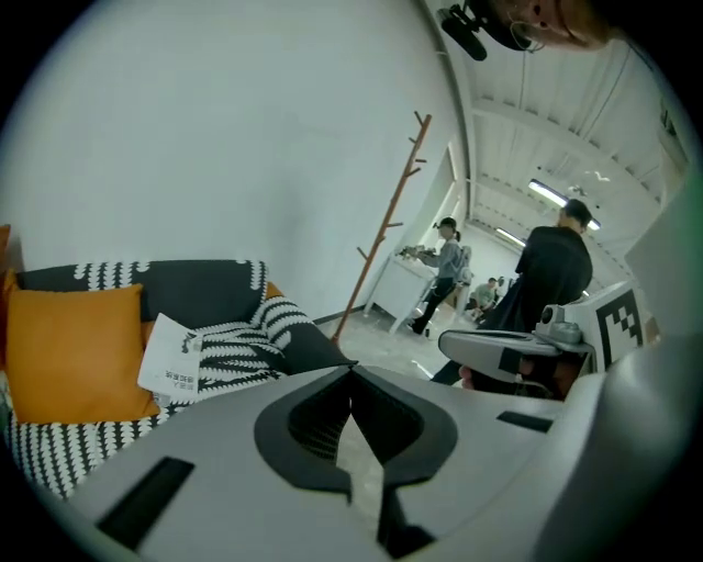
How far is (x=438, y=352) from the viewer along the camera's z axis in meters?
1.890

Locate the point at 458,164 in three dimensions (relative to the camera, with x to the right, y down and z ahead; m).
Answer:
(1.926, -2.160, 2.288)

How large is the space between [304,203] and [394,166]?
2.709 feet

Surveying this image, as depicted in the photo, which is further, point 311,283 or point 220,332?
point 311,283

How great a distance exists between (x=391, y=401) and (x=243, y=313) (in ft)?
2.716

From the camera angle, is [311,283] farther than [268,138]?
Yes

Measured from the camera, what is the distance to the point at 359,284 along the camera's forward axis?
3.289 ft

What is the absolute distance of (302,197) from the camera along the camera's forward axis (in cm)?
76.8

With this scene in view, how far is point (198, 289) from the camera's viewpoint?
1.742ft

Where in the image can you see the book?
[169,353]

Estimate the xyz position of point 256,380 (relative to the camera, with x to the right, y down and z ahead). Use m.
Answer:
(-0.336, 0.342, 0.492)

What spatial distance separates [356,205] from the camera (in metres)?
1.075

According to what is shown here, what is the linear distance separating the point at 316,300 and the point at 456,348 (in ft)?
4.152

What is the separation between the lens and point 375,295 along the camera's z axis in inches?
81.15

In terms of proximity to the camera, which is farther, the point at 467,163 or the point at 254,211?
the point at 467,163

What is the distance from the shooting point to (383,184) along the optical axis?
114.7 centimetres

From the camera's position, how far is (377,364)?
53.68 inches

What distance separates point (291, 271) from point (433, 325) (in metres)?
2.508
